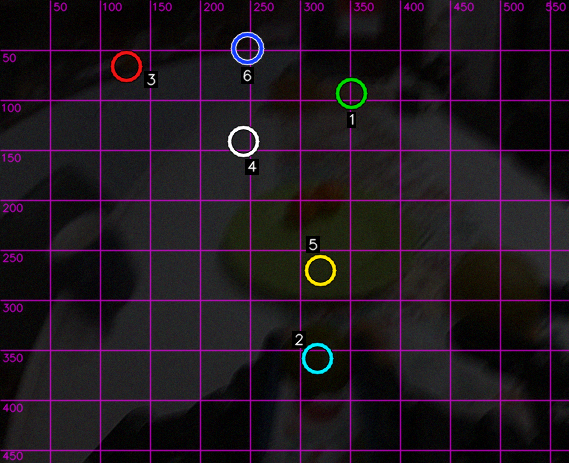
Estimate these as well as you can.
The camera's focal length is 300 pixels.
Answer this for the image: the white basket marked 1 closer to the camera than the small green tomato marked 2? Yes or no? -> No
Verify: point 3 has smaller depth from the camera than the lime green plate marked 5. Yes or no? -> No
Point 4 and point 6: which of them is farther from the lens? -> Point 6
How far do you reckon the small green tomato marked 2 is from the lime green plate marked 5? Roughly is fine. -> Approx. 22 cm
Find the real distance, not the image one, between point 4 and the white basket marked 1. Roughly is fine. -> Approx. 45 cm
